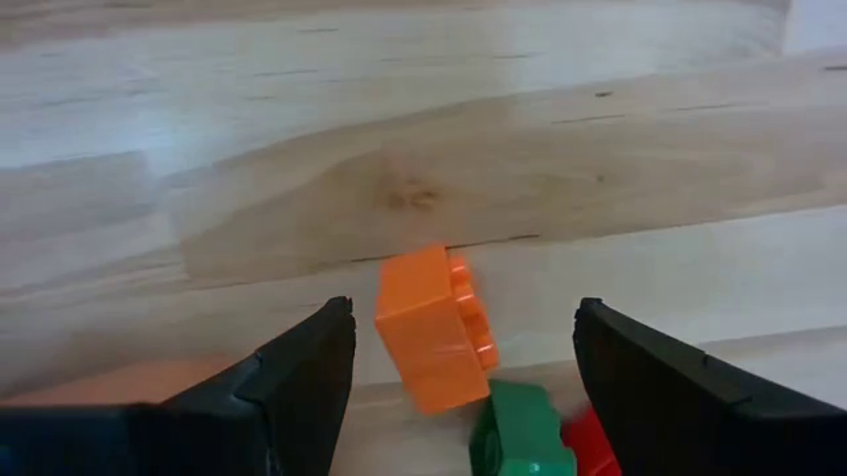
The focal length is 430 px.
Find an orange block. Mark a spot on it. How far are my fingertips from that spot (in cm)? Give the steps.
Where the fingertips would meet: at (466, 317), depth ≈ 11.0 cm
Orange block: at (433, 329), depth ≈ 9.9 cm
Ahead = object depth − fingertip depth = 9.9 − 11.0 = -1.1 cm
Right of the fingertips ≈ -0.9 cm
Down from the fingertips ≈ 0.1 cm
Straight-line distance = √(ahead² + right² + down²) = √((-1.1)² + (-0.9)² + 0.1²) = 1.4 cm
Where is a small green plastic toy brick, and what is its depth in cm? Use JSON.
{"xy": [519, 448], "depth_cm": 12.1}
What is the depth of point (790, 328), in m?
0.139
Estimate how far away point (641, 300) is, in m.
0.134
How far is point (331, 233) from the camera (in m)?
0.122
